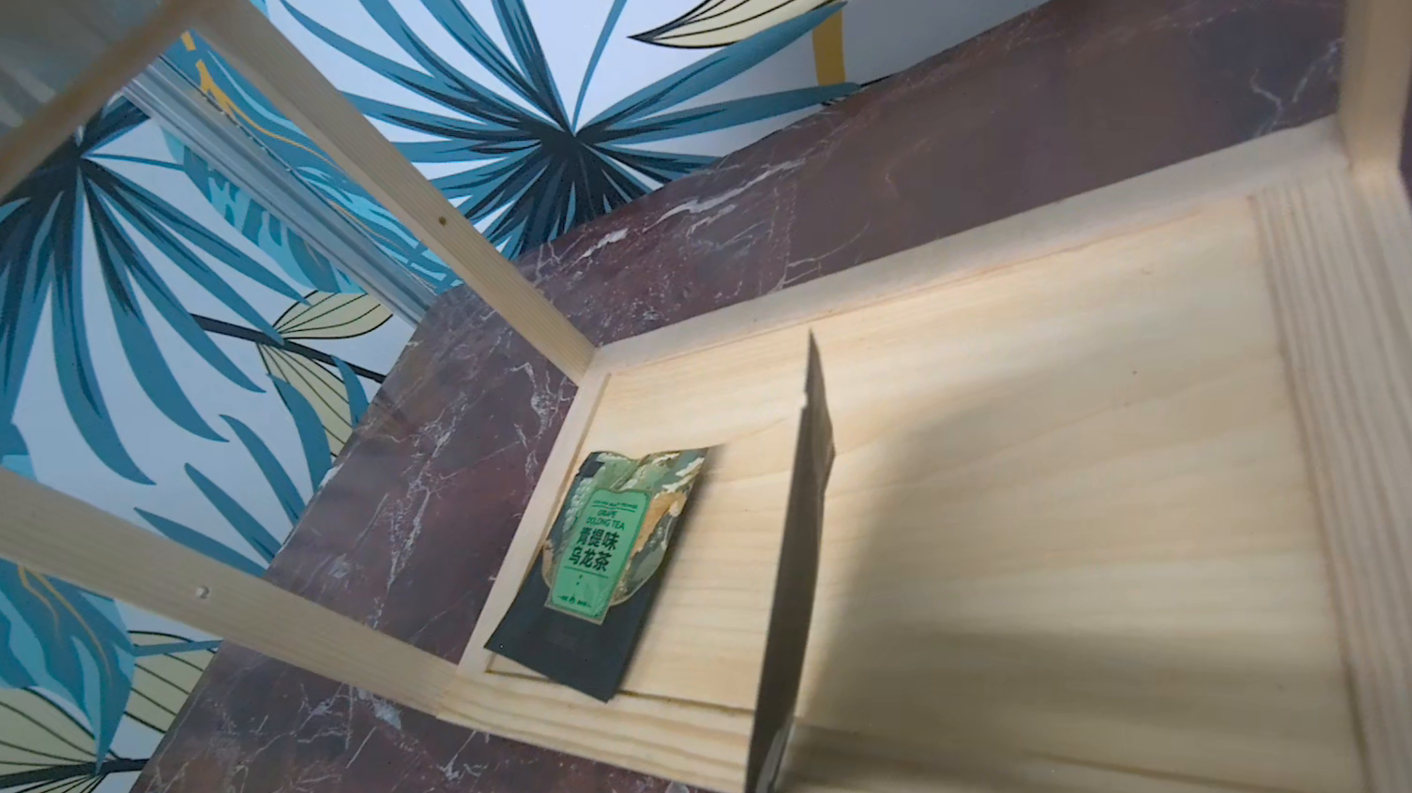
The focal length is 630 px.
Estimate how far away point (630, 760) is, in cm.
19.1
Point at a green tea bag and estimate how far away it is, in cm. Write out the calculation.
Location: (572, 622)
Opposite edges: (548, 676), (641, 458)
Apparent size = sqrt((641 - 548)^2 + (676 - 458)^2) = 237 px
Physical size ≈ 8.8 cm
Distance from the camera = focal length * physical size / apparent size = 630 * 8.8 / 237 = 23.4 cm
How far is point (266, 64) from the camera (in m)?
0.229
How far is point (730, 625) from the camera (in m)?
0.200
